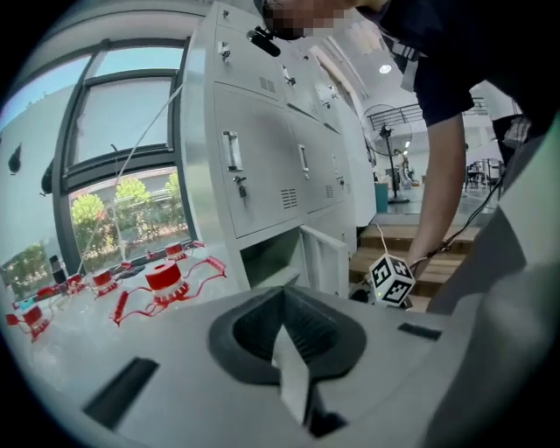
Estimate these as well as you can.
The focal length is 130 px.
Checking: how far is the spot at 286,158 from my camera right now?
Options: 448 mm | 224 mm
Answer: 448 mm
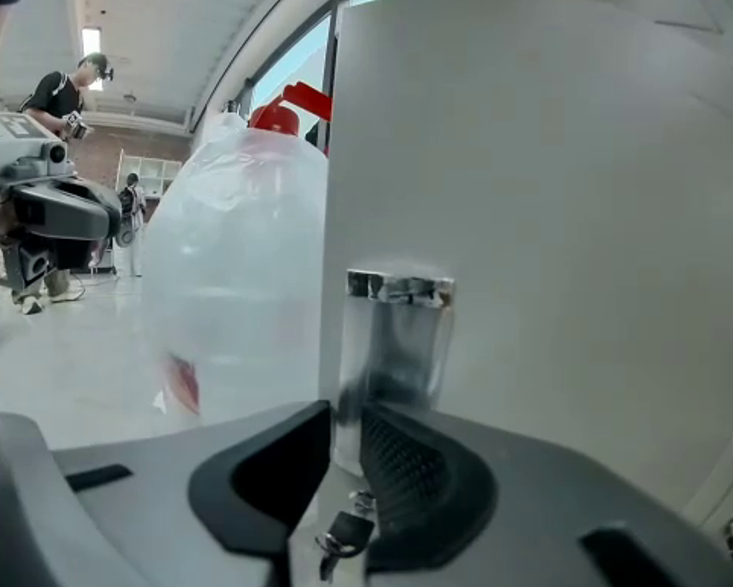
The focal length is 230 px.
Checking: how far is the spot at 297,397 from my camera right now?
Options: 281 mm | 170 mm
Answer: 170 mm
